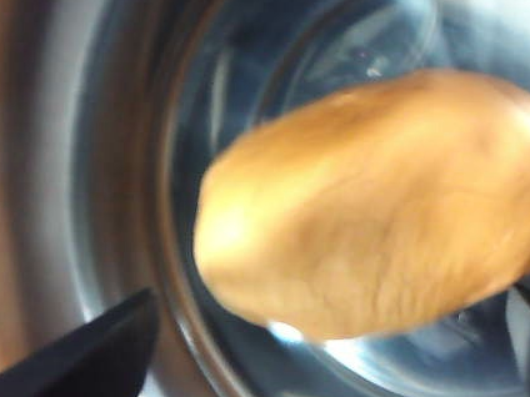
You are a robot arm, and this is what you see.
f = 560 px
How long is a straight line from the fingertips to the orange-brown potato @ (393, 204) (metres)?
0.029 m
